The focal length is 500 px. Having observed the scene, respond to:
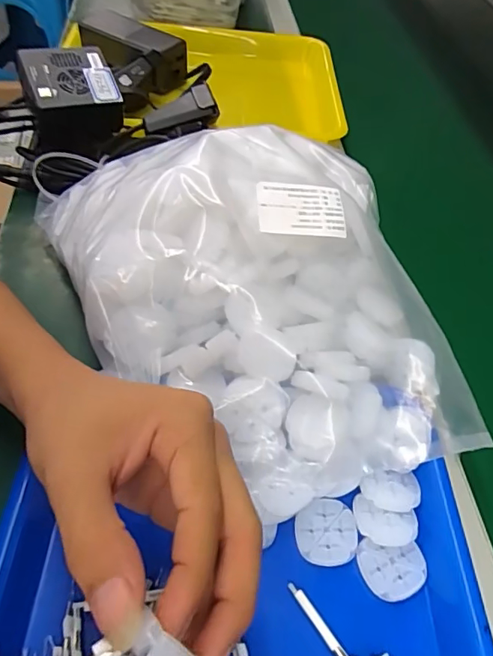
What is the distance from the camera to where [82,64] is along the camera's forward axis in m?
0.463

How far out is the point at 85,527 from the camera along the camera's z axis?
18.0 cm

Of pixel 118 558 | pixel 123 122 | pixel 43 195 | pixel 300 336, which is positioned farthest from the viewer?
pixel 123 122

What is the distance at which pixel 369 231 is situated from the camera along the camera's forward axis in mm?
359

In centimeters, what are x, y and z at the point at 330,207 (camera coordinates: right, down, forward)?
(5.8, -8.3, 33.6)

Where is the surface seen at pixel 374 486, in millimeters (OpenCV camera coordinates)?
(78, 95, 301)

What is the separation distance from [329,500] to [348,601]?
0.053 meters

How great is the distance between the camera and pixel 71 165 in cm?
46.3

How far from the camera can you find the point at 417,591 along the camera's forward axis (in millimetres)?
277

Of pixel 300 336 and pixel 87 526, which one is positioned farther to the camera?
pixel 300 336

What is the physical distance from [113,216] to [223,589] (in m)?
0.235

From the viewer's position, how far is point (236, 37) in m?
0.675

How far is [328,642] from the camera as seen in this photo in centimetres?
26.2

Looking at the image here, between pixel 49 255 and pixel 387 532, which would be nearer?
pixel 387 532

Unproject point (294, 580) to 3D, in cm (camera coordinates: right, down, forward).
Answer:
(2.7, 13.8, 27.9)

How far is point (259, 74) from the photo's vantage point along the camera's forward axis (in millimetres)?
695

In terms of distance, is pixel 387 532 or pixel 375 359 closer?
pixel 387 532

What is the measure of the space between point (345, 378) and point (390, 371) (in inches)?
1.74

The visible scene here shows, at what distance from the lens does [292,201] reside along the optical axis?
332mm

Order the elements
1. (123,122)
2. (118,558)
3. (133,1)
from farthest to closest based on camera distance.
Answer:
(133,1), (123,122), (118,558)

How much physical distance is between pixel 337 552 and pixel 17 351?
20.6cm

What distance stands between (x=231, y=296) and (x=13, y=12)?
179.3 cm

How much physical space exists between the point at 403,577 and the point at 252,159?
0.279m
